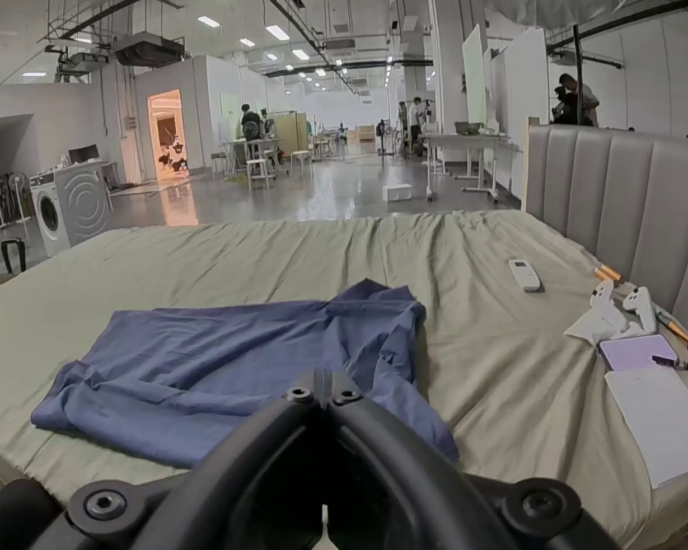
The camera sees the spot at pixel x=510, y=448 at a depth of 31.5 centimeters.
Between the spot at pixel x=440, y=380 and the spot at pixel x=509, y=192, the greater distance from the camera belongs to the spot at pixel x=509, y=192.
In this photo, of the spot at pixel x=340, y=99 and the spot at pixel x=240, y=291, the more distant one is the spot at pixel x=340, y=99.
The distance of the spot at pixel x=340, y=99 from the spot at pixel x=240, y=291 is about 744.4 centimeters.
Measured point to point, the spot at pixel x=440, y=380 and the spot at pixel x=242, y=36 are 880.2 centimeters apart.
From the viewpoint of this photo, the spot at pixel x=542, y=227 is 93.7 centimeters away.
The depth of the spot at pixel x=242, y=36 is 617.5 centimeters.
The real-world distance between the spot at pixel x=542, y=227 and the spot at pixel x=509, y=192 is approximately 290.2 centimeters.
